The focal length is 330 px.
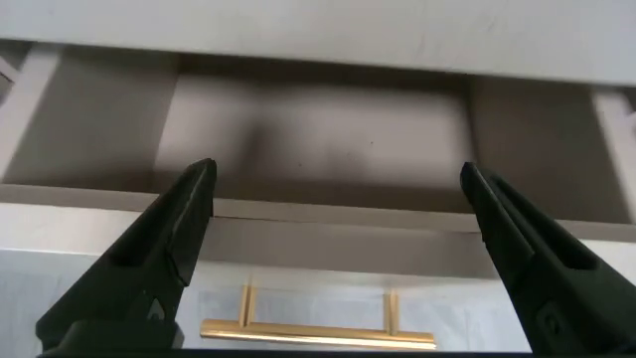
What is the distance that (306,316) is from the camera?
1.960 feet

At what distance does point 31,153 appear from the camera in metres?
0.175

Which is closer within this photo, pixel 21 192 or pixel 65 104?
pixel 21 192

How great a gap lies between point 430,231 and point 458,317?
56.2cm

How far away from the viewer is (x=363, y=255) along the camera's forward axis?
153mm

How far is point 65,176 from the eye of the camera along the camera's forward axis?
0.201 metres

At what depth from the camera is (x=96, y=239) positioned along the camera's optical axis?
13.6 centimetres

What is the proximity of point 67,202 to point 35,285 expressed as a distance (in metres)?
0.665

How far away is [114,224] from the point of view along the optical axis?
13.8 cm

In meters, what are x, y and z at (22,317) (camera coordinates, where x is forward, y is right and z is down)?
(0.595, -0.546, 0.258)

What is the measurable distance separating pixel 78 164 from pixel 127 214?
0.107 meters

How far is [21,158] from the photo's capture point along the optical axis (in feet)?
0.555

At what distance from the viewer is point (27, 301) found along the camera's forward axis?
0.604 metres

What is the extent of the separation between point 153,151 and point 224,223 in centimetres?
20.9

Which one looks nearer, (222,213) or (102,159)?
(222,213)

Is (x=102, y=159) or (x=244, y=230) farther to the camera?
(x=102, y=159)

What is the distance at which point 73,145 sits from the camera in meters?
0.205

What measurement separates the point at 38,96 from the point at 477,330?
71.1 cm

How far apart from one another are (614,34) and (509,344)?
641 millimetres

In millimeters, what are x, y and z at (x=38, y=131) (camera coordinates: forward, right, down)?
(177, -154, -26)

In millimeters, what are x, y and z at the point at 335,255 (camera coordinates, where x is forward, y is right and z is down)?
(153, 9, 36)
